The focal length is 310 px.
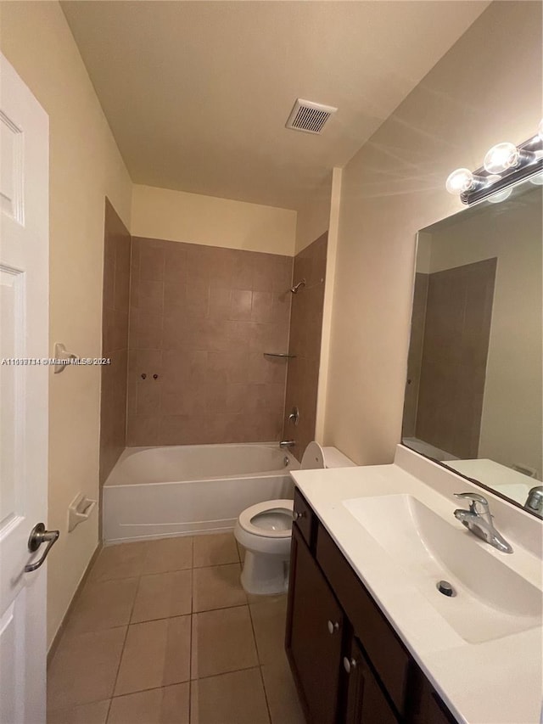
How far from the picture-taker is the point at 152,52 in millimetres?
1272

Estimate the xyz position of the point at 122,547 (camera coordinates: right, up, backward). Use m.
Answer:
(-1.00, -1.25, -2.05)

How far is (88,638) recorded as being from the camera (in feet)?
4.67

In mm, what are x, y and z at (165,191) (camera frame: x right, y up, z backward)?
(-883, 1426, -2561)

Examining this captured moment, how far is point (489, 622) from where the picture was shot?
746 millimetres

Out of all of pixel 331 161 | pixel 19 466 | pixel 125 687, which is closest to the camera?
pixel 19 466

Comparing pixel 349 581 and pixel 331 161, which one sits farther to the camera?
pixel 331 161

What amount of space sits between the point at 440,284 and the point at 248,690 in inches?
72.4

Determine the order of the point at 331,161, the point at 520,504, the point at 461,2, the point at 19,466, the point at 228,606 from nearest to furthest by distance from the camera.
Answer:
the point at 19,466, the point at 520,504, the point at 461,2, the point at 228,606, the point at 331,161

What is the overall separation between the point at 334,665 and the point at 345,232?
207cm

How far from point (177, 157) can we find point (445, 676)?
2.60 metres

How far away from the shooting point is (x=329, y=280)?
2.15 metres

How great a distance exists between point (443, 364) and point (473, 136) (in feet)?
2.74

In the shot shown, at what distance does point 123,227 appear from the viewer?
227 centimetres

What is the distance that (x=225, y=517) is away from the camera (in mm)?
2283

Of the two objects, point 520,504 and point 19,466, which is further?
point 520,504

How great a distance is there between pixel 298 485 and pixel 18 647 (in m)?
0.85

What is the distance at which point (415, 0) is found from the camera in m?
1.03

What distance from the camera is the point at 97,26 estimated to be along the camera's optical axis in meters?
1.18

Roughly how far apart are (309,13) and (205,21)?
382mm

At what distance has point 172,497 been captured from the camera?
2176mm

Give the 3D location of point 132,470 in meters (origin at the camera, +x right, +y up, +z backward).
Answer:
(-1.14, -0.89, -2.52)

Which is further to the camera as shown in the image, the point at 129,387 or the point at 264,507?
the point at 129,387
